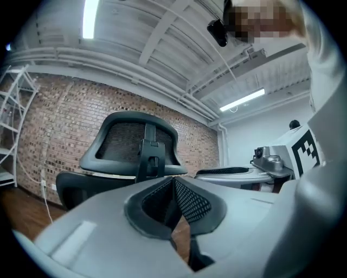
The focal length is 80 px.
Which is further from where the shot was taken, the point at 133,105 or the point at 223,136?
the point at 223,136

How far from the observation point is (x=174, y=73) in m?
1.602

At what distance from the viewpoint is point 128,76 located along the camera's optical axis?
4.056ft

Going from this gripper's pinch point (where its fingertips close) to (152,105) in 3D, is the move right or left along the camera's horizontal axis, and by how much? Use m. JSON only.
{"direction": "left", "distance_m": 0.477}

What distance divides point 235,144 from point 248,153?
564mm

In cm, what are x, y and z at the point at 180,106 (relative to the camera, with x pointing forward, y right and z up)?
(228.1, 21.7, 90.8)

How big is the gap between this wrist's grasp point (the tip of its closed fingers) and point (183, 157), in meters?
1.911

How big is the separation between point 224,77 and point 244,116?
1.434 m

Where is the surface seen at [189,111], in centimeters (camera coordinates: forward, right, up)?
(249.2, 53.0, 85.3)

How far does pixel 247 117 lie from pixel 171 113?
8.911ft

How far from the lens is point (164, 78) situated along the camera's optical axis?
172.9 cm

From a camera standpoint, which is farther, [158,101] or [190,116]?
[190,116]

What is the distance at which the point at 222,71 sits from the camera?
44.86 inches

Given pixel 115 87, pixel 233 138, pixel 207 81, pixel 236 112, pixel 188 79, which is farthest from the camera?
pixel 233 138

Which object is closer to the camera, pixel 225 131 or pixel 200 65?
pixel 200 65

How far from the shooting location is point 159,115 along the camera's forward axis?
5.883 ft

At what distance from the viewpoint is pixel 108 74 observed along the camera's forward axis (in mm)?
1190

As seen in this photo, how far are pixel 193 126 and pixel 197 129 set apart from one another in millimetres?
183

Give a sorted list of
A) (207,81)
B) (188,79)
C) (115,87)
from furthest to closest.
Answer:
(188,79)
(207,81)
(115,87)

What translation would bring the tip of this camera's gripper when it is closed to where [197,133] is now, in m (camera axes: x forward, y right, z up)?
(2.391, 0.755, 0.197)

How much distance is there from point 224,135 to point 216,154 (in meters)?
0.820

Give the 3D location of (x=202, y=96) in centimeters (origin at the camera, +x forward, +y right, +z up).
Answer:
(200.5, 77.4, 112.4)

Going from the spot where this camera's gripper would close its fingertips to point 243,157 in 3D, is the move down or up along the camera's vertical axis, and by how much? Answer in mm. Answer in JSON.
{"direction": "down", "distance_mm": 611}

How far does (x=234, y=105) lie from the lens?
1.694m

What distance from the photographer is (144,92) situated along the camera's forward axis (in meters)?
1.675

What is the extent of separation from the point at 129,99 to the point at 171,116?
1037 millimetres

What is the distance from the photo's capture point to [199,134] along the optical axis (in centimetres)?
256.8
